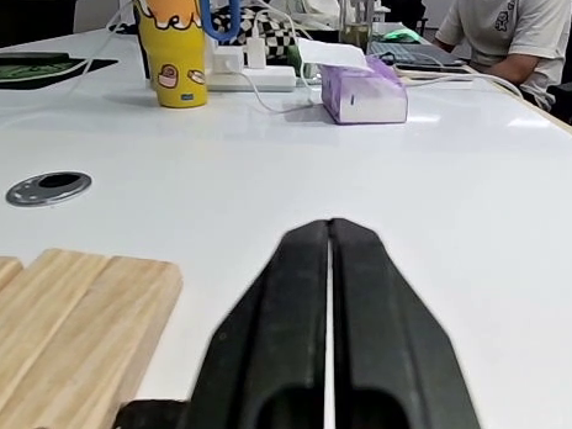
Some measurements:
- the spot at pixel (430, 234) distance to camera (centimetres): 25.6
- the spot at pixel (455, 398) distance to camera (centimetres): 5.5
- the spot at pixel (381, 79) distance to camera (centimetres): 46.7
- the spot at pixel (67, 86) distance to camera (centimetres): 65.2
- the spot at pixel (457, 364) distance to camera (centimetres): 6.0
